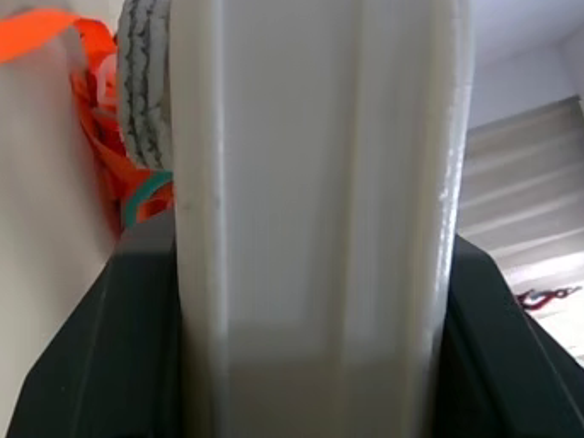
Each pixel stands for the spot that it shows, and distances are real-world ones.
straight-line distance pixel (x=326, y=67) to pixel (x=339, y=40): 0.003 m.
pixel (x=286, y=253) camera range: 0.063 m.
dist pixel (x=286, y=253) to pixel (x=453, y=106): 0.021 m.
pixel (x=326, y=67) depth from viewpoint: 0.063 m.
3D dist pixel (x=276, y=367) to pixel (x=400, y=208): 0.019 m.
